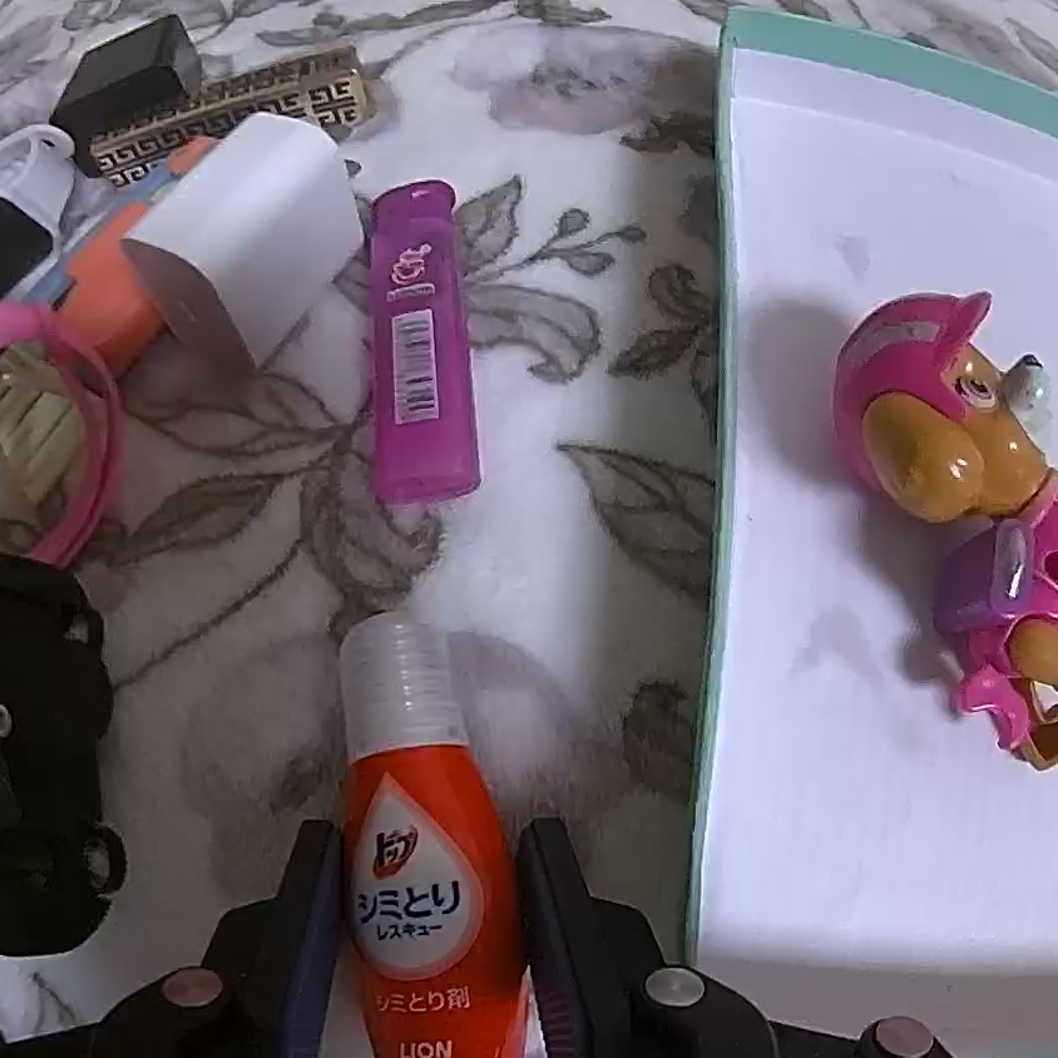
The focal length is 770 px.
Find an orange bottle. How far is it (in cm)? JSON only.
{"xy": [429, 885], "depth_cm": 10.2}
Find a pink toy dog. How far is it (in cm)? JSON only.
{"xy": [992, 508], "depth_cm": 9.6}
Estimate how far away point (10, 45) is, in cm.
24.9
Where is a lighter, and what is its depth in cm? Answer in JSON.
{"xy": [419, 339], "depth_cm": 13.8}
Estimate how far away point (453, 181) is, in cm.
16.3
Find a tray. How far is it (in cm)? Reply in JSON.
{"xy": [810, 844], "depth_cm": 11.1}
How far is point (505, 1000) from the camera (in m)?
0.101
